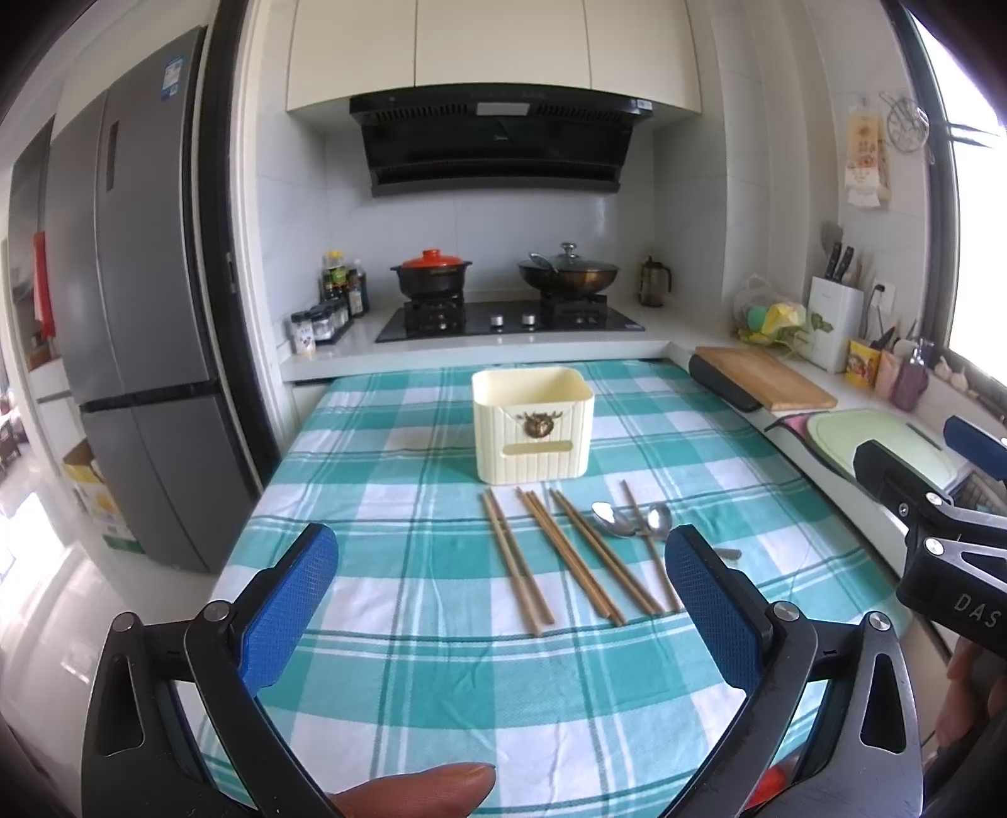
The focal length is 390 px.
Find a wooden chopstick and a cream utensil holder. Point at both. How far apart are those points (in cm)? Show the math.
Wooden chopstick: at (547, 617), depth ≈ 34.8 cm
Cream utensil holder: at (533, 416), depth ≈ 49.5 cm
Difference across the image ≈ 20.0 cm
Depth difference = 49.5 − 34.8 = 14.7 cm
Distance = √(difference across the image² + depth difference²) = √(20.0² + 14.7²) = 24.8 cm
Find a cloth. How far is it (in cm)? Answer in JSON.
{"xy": [414, 669], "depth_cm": 29.5}
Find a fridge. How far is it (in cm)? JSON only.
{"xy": [194, 484], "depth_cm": 94.6}
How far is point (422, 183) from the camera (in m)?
1.13
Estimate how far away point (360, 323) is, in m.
1.19
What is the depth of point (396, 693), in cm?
26.9
